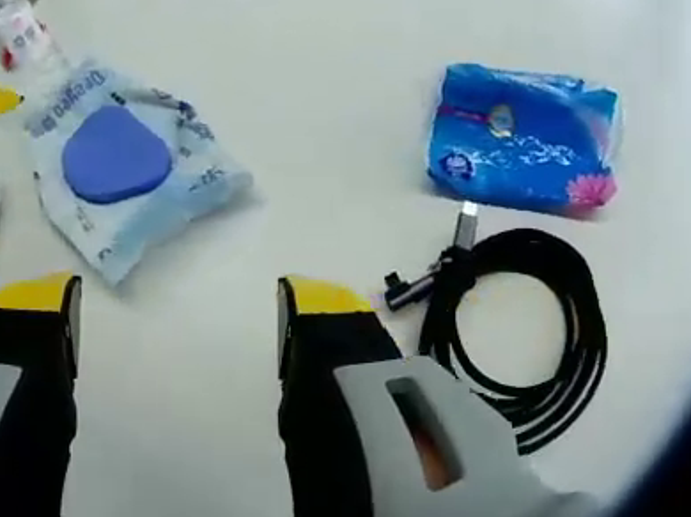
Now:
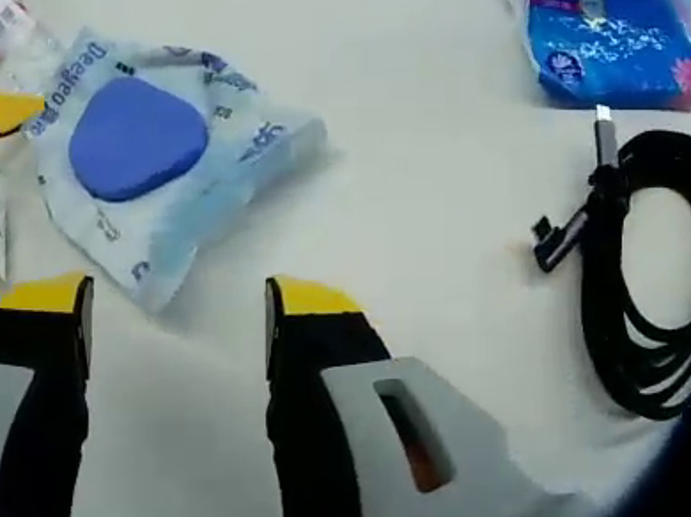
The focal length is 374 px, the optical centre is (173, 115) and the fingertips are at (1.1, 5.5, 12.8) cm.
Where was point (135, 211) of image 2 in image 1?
[107, 213]
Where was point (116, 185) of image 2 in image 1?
[95, 190]
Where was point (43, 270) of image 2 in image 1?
[30, 248]
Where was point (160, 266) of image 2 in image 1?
[119, 254]
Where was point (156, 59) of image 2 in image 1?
[144, 97]
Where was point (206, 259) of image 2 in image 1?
[152, 254]
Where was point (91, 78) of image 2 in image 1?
[88, 101]
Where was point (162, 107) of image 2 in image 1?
[140, 137]
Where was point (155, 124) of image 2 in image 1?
[132, 150]
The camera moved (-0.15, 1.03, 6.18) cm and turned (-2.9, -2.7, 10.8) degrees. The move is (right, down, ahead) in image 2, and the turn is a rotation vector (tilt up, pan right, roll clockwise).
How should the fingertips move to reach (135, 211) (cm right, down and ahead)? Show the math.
In image 1: (107, 213)
Lens distortion: too large to triangulate
Depth by eye ≈ 18.0 cm
Right of the camera = (x − centre x) × depth / focal length = (135 − 173) × 18.0 / 374 = -1.8 cm
Down from the camera = (y − centre y) × depth / focal length = (211 − 115) × 18.0 / 374 = 4.6 cm
Offset = (right, down, depth) − fingertips = (-1.8, 4.6, 18.0) − (1.1, 5.5, 12.8) = (-2.9, -0.9, 5.2) cm
If I closed now, would that point be between the fingertips? no
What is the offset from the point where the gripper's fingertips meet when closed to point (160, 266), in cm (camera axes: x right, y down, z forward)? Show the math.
In image 1: (119, 254)
Lens distortion: too large to triangulate
Depth by eye ≈ 13.3 cm
Right of the camera ≈ -0.5 cm
Down from the camera ≈ 5.7 cm
Offset = (right, down, depth) − fingertips = (-0.5, 5.7, 13.3) − (1.1, 5.5, 12.8) = (-1.6, 0.2, 0.5) cm
If I closed now, would that point be between the fingertips? maybe
